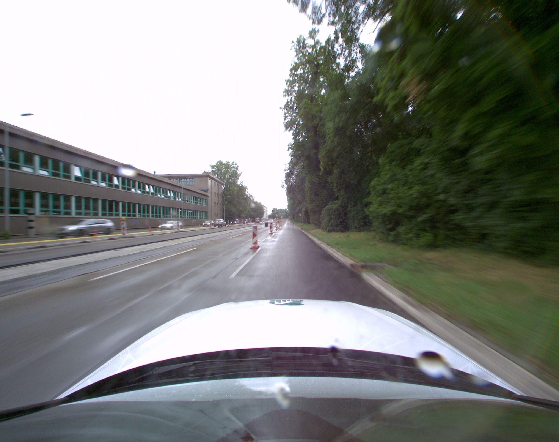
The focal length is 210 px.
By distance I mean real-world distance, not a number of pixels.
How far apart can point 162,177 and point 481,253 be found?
5015 centimetres

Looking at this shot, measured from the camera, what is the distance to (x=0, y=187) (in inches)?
762

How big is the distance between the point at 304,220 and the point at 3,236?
55.0 meters

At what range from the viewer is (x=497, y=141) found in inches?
159

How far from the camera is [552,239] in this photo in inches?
171

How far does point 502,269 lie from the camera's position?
4399 mm

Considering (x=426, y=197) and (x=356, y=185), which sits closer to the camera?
(x=426, y=197)

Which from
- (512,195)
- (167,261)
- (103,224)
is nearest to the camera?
(512,195)

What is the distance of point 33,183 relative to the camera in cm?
2172

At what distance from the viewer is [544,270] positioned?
4.01 m

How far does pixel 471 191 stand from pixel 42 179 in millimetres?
35886

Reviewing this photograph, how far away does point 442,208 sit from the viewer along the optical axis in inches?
306

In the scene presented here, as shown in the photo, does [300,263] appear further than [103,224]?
No

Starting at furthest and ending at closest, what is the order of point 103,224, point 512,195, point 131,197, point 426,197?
point 131,197 → point 103,224 → point 426,197 → point 512,195

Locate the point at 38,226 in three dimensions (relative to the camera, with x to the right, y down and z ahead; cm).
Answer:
(-2588, 72, 2210)

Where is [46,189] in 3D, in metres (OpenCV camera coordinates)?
(-25.94, -3.23, 22.85)

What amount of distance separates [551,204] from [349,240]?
7228 mm

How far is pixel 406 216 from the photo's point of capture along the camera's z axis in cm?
963

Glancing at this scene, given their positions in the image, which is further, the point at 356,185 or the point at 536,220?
the point at 356,185

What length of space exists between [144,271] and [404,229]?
386 inches

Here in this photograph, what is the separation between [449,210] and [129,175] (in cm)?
4246

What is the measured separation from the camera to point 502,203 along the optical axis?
5.56 metres

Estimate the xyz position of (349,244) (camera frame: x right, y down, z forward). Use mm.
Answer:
(3260, 1216, 10390)
